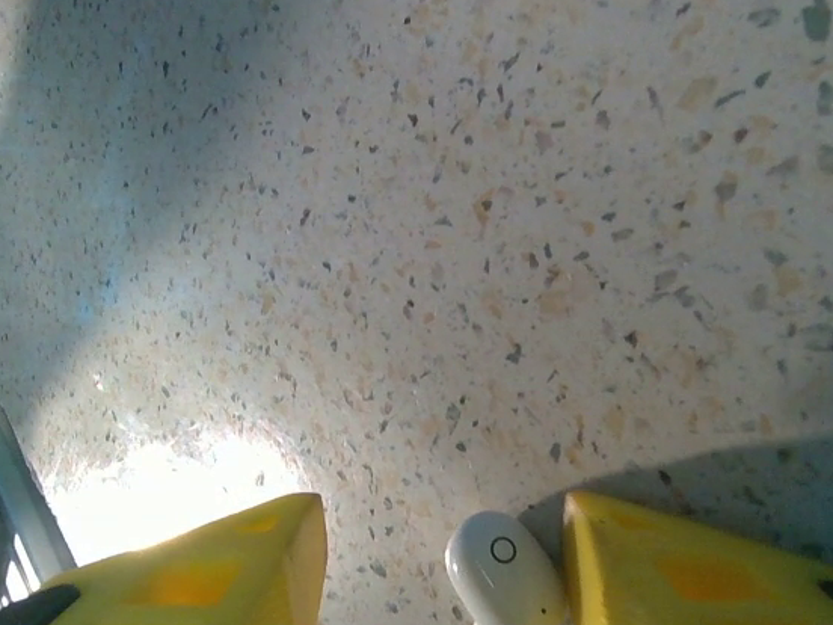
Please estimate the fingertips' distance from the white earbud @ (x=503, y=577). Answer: approximately 1.3 cm
